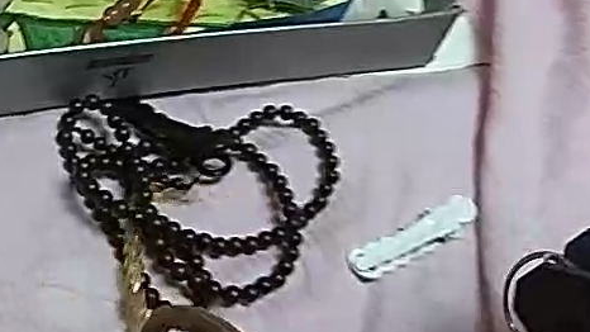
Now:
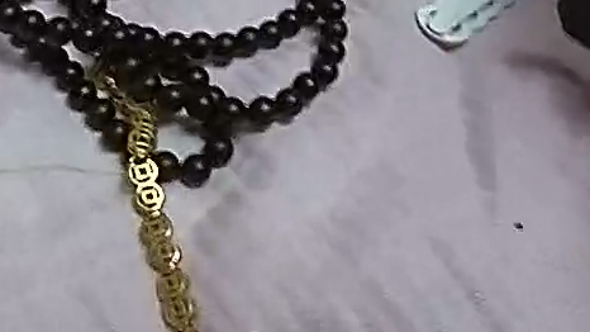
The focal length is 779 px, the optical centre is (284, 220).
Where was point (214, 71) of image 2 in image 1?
[208, 261]
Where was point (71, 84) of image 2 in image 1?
[117, 243]
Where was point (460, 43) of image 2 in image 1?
[372, 279]
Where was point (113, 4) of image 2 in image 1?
[155, 199]
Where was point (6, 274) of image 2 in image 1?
out of view
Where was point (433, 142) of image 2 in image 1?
out of view
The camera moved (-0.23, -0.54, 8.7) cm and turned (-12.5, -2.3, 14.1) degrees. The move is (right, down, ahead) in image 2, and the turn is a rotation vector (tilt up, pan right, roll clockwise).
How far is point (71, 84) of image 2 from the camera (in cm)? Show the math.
Same point in image 1: (117, 243)
Lens distortion: too large to triangulate
Depth ≈ 14.9 cm
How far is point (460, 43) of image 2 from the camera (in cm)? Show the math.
Same point in image 1: (372, 279)
Lens distortion: too large to triangulate
Depth ≈ 16.7 cm
